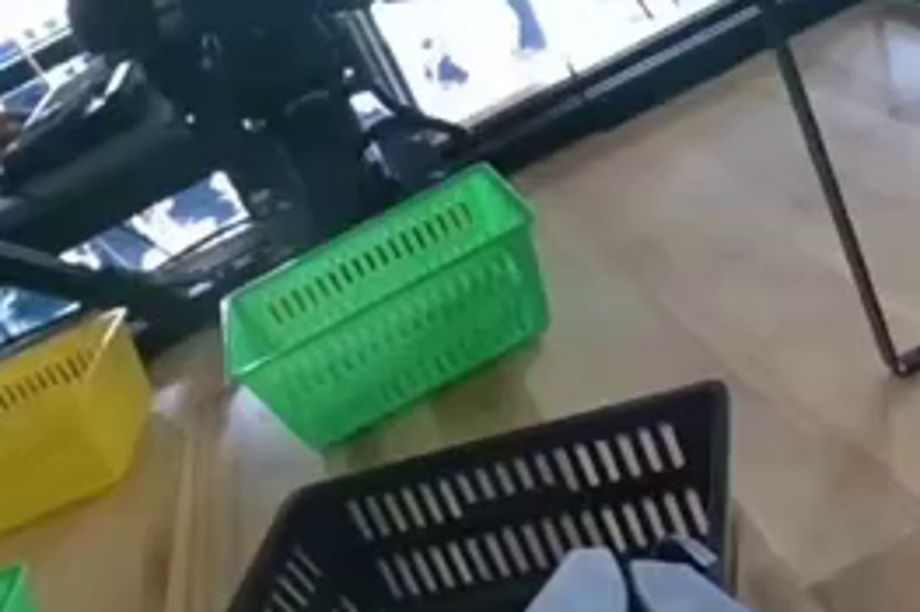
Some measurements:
- the green basket near (407,299) tip-to-tip length (centimeters): 14.2
- foreground pick, the black basket near (414,550) vs the green basket near (407,299): black basket
- d(the green basket near (407,299), the black basket near (414,550)) (centimeters): 15.6
